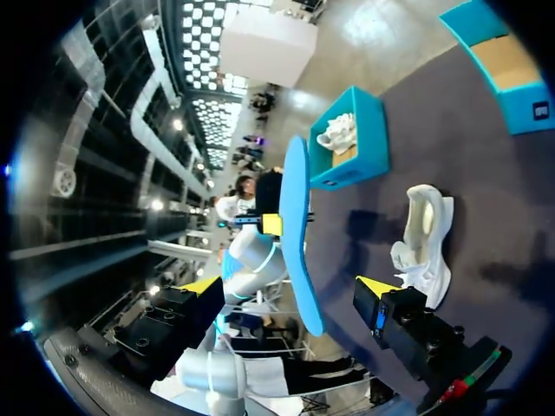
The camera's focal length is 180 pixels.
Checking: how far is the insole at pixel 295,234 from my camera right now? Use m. 0.185m
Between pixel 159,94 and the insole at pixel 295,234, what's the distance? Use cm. 733.0cm
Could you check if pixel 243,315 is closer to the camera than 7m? yes
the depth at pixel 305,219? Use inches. 6.7in
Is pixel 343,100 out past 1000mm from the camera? no
